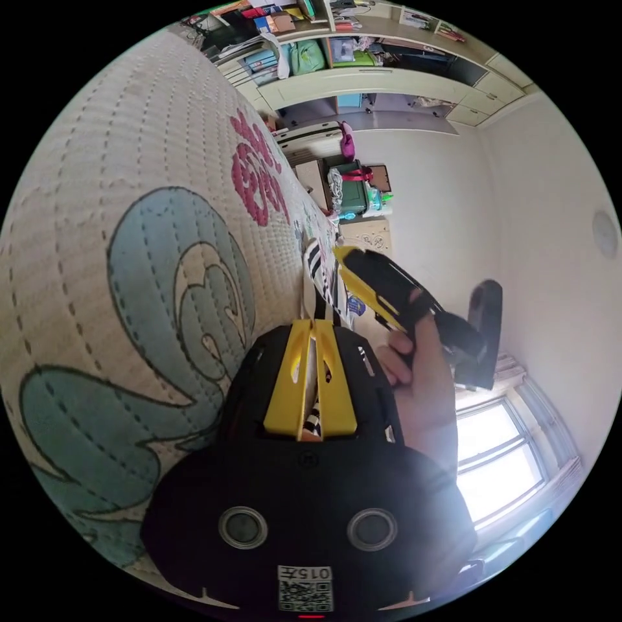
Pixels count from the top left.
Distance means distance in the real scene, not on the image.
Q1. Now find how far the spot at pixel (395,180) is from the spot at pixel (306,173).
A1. 144.3 cm

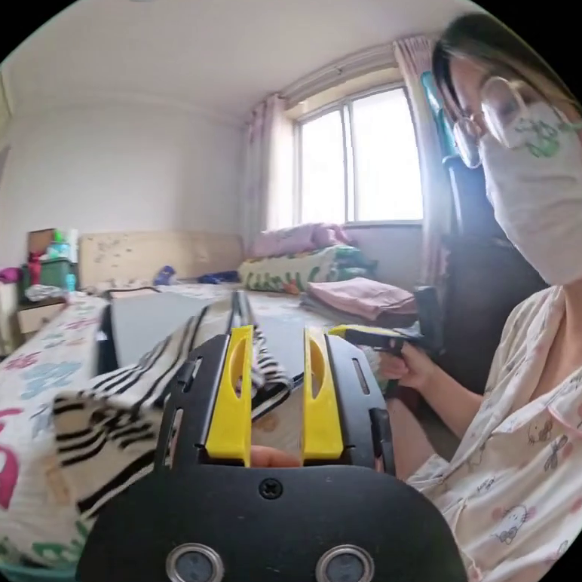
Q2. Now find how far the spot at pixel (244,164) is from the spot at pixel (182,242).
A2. 171.6 cm

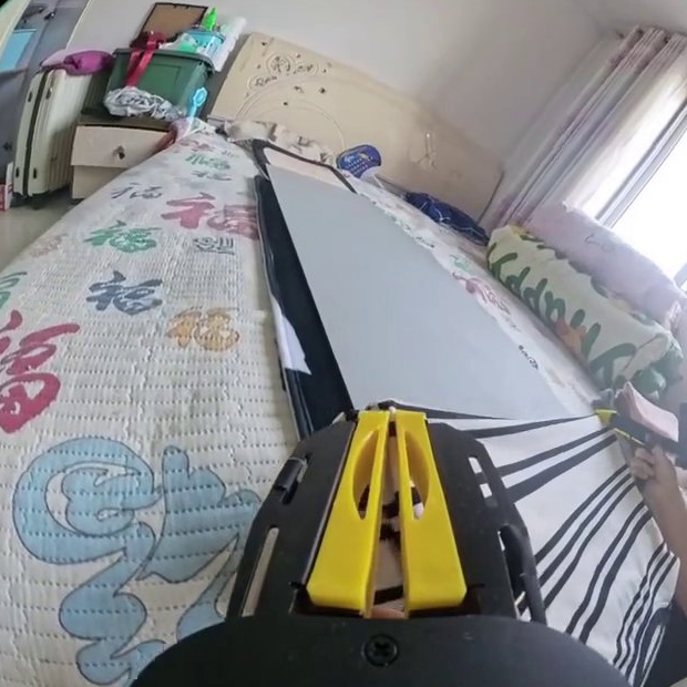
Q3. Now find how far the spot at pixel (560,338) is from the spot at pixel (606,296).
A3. 33.3 cm

